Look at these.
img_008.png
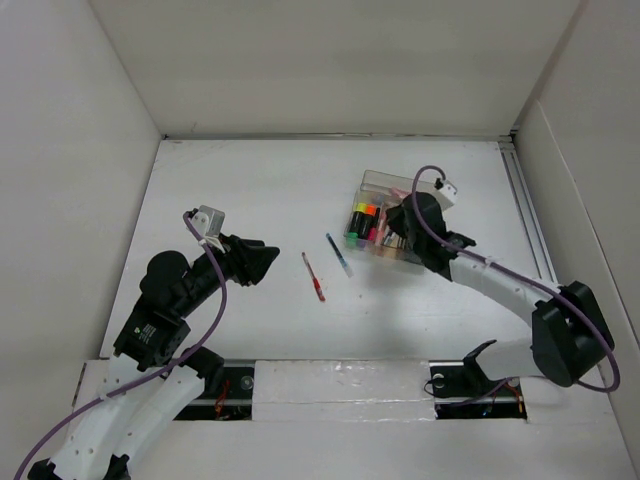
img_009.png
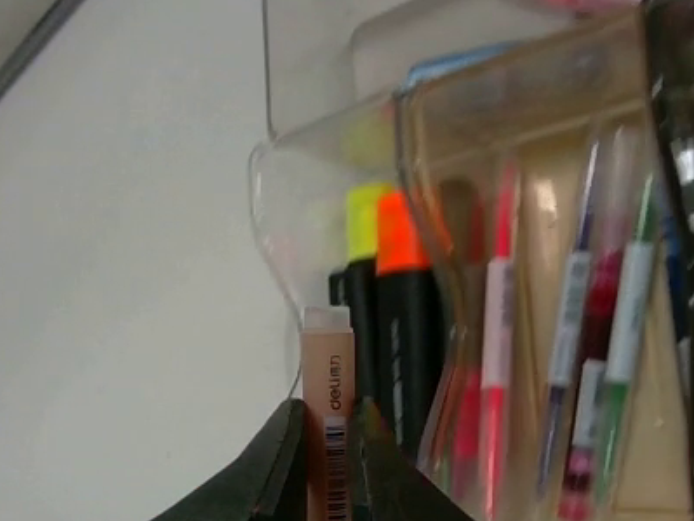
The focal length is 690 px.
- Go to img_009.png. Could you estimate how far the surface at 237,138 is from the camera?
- 39.4 centimetres
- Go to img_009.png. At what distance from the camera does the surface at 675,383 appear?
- 23.0 centimetres
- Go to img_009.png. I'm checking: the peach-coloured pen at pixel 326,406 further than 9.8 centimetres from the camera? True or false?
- True
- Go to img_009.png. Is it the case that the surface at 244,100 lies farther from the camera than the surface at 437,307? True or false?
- True
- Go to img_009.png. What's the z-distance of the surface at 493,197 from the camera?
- 27.0 centimetres
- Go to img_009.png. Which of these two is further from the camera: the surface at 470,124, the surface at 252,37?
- The surface at 252,37
